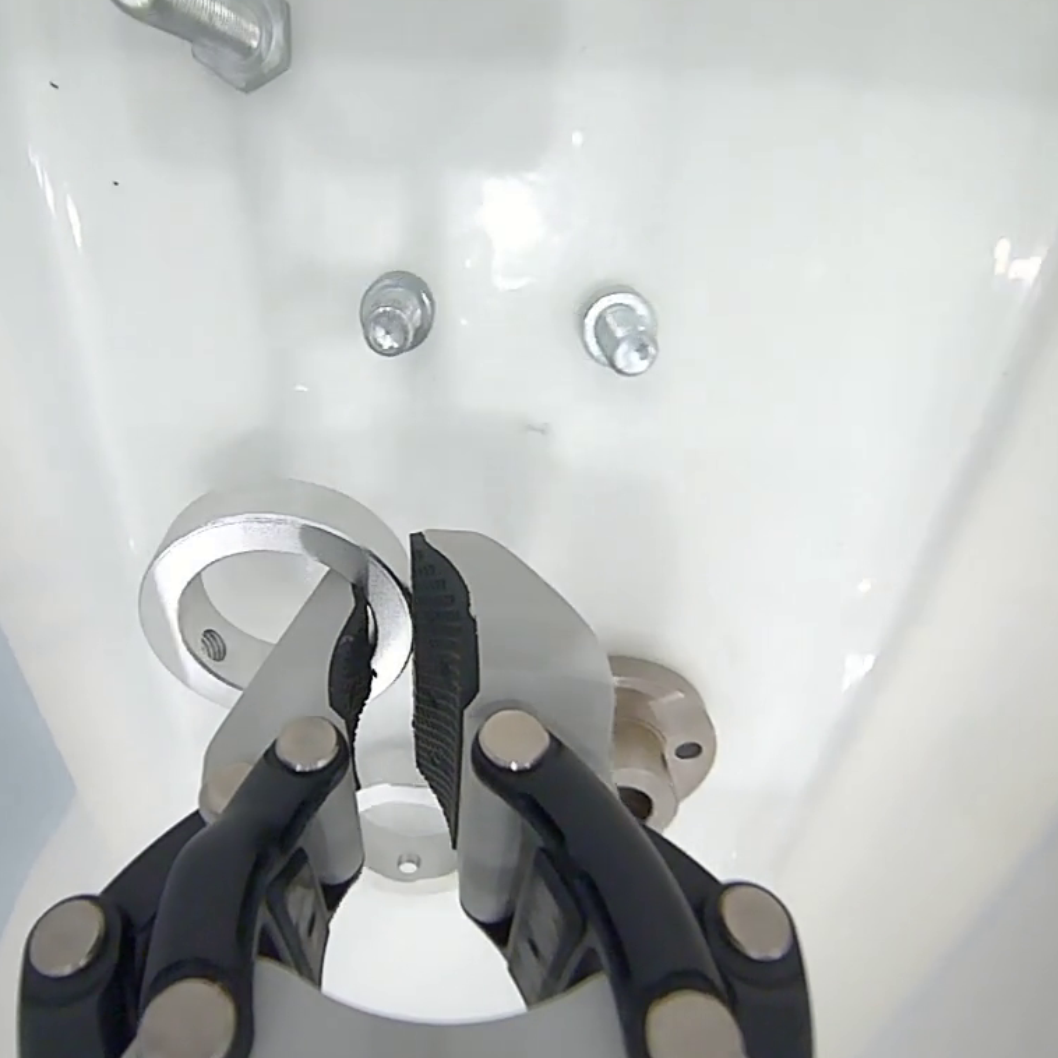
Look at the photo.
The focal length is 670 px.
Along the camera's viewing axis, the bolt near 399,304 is 11.7 cm out.
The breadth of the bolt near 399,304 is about 1.4 cm.
